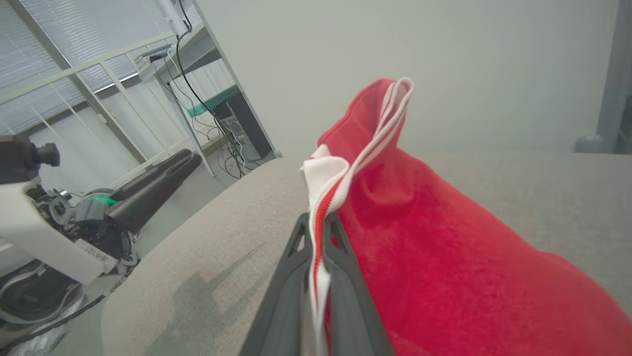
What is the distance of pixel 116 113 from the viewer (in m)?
2.12

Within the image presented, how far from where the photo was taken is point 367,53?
1.906 ft

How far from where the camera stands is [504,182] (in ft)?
0.83

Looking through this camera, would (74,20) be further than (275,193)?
Yes

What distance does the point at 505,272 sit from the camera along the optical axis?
16.4cm

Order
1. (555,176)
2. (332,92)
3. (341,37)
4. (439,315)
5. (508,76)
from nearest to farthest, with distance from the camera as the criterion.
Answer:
(439,315)
(555,176)
(508,76)
(341,37)
(332,92)

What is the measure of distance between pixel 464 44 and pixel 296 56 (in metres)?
0.44

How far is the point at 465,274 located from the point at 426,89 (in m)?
0.51

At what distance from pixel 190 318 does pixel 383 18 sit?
653 millimetres

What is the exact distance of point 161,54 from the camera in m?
1.21

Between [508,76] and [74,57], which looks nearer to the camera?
[508,76]

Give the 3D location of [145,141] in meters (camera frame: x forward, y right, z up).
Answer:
(2.293, -1.631, 0.552)

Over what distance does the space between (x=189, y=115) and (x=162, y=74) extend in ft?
0.90

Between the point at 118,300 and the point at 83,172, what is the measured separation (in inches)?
91.46

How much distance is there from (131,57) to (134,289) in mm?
2619

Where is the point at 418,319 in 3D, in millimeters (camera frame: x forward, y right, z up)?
(158, 68, -80)

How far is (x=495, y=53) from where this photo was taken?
0.44m

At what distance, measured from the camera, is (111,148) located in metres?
2.16

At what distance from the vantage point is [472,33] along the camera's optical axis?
442mm

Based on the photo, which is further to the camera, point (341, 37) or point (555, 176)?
point (341, 37)

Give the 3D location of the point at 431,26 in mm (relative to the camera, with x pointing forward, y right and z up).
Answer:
(474, 233, 346)

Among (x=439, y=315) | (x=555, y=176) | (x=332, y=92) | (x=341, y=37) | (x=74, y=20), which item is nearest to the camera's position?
(x=439, y=315)

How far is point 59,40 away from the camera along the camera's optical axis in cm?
178.9
